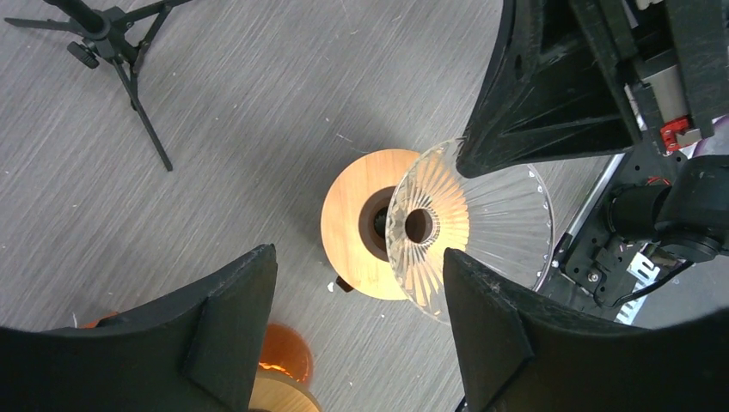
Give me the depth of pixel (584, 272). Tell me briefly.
Looks like 419 mm.
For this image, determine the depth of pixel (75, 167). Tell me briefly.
Close to 344 mm.
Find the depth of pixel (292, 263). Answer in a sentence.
It's roughly 377 mm from the lens.
